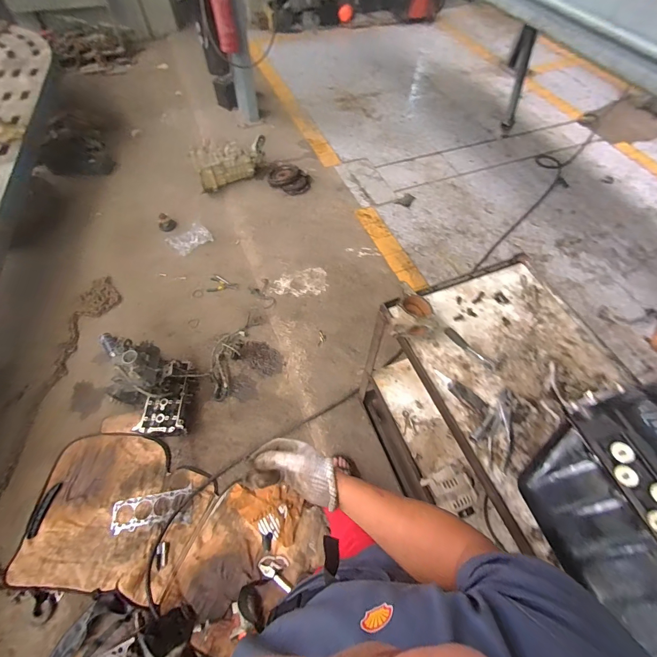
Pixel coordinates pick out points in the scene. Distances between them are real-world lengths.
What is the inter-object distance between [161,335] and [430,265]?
1.71m

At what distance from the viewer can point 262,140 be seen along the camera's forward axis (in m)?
2.39

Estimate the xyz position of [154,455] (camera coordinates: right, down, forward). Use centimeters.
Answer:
(-83.1, 60.4, 158.8)

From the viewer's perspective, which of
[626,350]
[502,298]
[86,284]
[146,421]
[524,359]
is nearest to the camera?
[524,359]

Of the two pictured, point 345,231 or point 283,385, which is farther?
point 345,231

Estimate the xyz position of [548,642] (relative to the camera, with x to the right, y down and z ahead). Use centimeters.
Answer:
(12.9, 18.4, 19.5)

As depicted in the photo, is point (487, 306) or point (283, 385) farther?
point (283, 385)

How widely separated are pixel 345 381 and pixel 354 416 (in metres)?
0.19

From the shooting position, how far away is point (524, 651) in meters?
0.20

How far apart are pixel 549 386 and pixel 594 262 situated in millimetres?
1976

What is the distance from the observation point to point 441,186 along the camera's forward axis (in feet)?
8.15

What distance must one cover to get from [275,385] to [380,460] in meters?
0.64

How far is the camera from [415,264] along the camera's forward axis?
83.20 inches

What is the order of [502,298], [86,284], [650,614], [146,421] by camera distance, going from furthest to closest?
[86,284], [146,421], [502,298], [650,614]

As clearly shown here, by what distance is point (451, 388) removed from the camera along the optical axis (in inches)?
30.12

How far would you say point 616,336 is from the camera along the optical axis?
1864 millimetres

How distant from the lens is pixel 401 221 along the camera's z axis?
7.560 feet

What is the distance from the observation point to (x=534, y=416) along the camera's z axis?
0.76 metres

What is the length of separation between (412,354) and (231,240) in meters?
1.76

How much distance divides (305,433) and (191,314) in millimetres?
1014

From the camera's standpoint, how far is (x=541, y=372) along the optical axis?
0.81 m

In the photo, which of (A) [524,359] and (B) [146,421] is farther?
(B) [146,421]

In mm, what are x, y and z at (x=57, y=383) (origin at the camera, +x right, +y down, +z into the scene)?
(-1488, 304, 1830)
